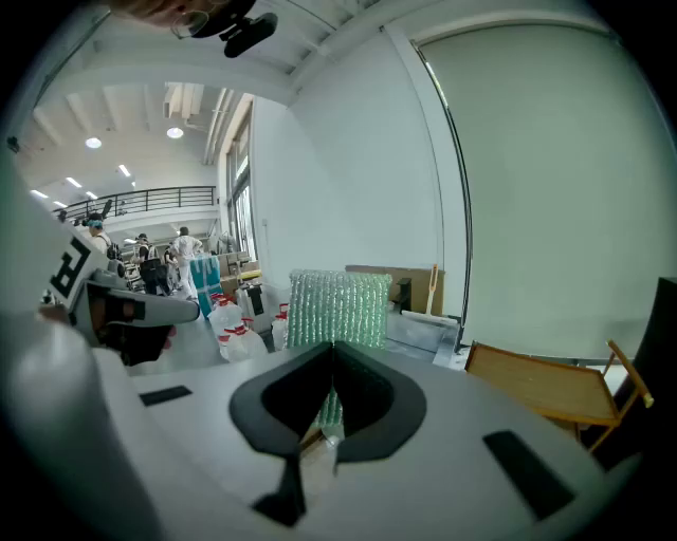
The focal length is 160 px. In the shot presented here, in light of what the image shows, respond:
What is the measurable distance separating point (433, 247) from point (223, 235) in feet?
17.011

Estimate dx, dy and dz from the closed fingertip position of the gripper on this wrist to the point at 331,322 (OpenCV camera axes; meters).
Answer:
(0.002, -0.007, 0.017)

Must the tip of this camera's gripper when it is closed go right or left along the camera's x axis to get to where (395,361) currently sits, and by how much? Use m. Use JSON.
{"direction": "right", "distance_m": 0.037}

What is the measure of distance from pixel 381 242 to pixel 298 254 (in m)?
0.868

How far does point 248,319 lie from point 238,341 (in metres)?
0.183

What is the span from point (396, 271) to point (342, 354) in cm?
79.5

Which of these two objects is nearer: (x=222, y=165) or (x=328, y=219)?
(x=328, y=219)

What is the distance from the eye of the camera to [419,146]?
0.630m

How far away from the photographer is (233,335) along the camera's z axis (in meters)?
0.862

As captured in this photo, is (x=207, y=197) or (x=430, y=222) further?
(x=207, y=197)

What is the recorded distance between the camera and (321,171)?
1.114 metres

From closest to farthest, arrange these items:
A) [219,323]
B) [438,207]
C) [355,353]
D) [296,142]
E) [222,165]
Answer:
[355,353] → [438,207] → [219,323] → [296,142] → [222,165]

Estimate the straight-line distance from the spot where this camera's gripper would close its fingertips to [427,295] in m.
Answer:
0.750

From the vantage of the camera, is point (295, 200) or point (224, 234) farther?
point (224, 234)

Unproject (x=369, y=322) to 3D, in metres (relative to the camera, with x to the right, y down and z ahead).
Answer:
(0.027, 0.047, 0.126)

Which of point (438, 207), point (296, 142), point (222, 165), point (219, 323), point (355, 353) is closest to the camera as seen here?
point (355, 353)

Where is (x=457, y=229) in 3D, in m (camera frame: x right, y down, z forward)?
(0.526, -0.158, 0.591)

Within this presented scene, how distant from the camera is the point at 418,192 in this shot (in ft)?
2.272

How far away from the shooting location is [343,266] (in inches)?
43.81

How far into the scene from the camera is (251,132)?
2.021 meters

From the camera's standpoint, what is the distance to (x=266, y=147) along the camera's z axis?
1.719 meters

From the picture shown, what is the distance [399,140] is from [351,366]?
1002mm

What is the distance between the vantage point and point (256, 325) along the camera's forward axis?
132.3cm

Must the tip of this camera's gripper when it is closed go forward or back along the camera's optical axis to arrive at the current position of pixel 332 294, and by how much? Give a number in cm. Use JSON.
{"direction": "forward", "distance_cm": 2.5}

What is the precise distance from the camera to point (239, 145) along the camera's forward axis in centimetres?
343.2

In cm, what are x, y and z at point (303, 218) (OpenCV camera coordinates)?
(-30.3, -42.2, 135.1)

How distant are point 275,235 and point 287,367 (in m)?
1.879
